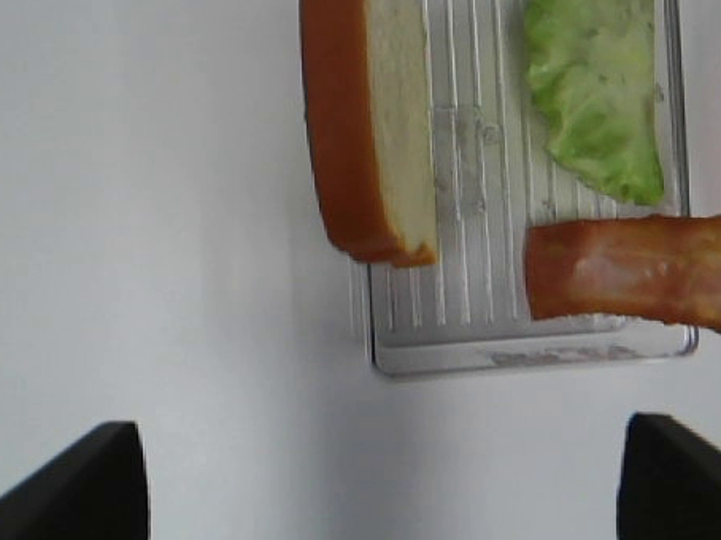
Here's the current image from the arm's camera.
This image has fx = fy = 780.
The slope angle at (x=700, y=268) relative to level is 80°.
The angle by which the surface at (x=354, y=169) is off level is 18°.
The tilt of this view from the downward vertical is 7°.
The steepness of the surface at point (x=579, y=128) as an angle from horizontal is 6°.
